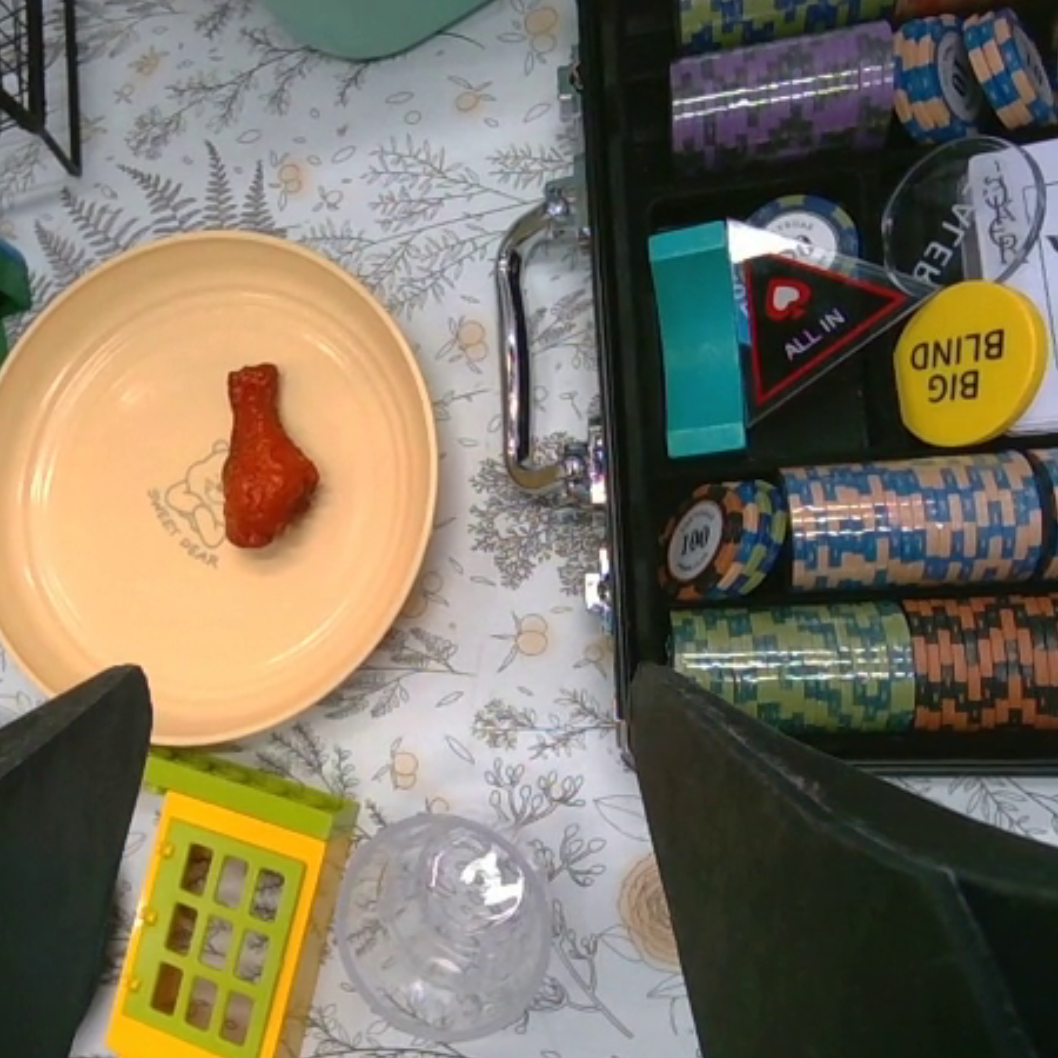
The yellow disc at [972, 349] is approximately 4.3 centimeters in width.
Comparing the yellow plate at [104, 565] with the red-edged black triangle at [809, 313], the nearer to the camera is the red-edged black triangle.
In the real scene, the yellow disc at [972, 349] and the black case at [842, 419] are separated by 4.4 centimeters, point to point.
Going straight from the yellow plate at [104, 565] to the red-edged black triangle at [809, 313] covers 28.1 centimeters.
